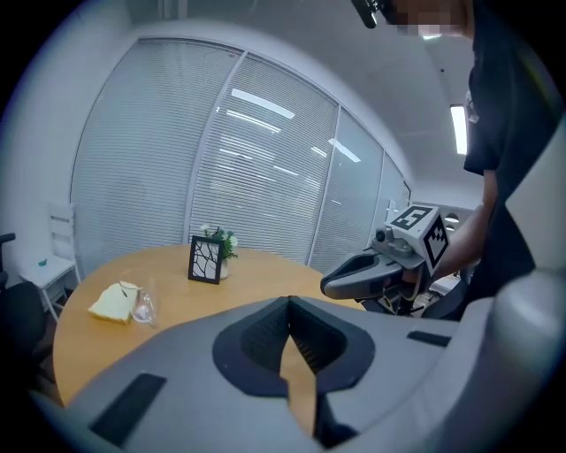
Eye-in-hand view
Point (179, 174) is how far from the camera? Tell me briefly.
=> I'd say 712 millimetres.
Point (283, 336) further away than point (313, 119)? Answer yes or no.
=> No
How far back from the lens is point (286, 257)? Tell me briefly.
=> The camera is 1178 millimetres from point (286, 257).
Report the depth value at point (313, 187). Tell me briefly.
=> Close to 1174 millimetres.
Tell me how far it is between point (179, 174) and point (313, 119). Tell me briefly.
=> I'd say 1225 millimetres.
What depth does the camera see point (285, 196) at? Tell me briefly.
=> Somewhere near 1073 millimetres.
